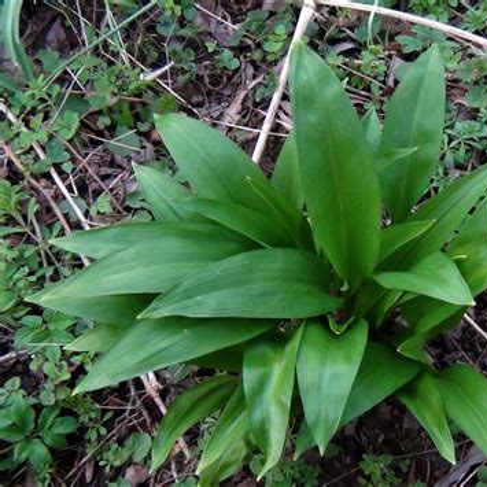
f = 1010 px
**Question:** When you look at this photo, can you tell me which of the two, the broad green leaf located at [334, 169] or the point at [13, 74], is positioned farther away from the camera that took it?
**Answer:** The point at [13, 74]

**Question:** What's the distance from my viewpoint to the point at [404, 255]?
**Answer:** 29.8 inches

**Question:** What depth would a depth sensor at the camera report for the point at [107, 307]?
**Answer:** 28.9 inches

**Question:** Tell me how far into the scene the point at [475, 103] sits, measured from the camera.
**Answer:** 37.6 inches

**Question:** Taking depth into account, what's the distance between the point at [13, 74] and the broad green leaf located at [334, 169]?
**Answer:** 20.1 inches

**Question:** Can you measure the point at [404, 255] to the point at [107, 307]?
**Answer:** 8.7 inches

